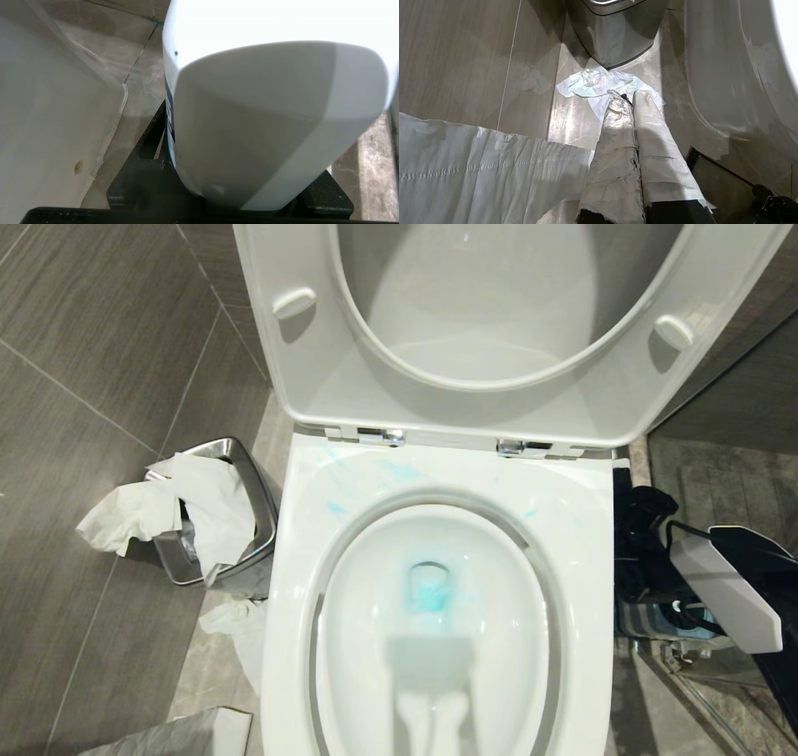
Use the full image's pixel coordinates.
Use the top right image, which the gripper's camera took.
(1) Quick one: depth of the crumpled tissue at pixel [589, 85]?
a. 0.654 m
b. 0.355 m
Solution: a
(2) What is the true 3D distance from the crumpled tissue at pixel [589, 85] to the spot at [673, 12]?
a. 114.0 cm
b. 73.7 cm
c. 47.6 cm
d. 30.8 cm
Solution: d
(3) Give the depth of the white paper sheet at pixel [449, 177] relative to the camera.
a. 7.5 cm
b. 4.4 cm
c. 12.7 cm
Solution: c
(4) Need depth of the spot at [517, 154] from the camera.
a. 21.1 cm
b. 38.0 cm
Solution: a
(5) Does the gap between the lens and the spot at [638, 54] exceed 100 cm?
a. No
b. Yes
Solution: a
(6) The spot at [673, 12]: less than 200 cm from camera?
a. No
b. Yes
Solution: b
